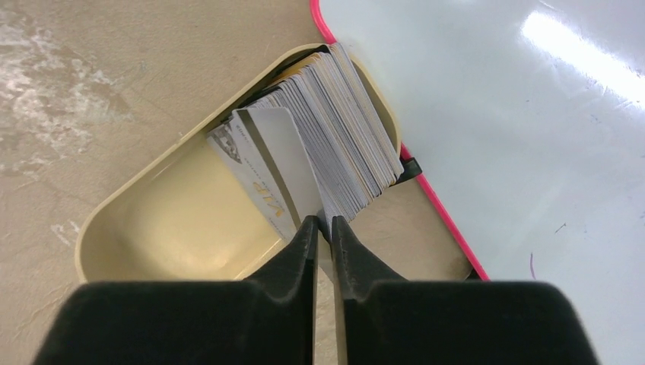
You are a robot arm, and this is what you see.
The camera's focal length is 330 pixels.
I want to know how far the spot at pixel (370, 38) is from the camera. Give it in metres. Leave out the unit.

0.204

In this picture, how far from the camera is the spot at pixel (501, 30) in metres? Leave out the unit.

0.185

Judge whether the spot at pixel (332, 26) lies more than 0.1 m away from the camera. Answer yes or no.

yes

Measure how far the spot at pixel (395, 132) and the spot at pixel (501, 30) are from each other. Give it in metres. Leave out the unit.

0.081

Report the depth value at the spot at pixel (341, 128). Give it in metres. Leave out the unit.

0.181

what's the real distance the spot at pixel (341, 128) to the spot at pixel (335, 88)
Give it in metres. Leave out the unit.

0.022

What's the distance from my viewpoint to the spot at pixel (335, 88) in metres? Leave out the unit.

0.175

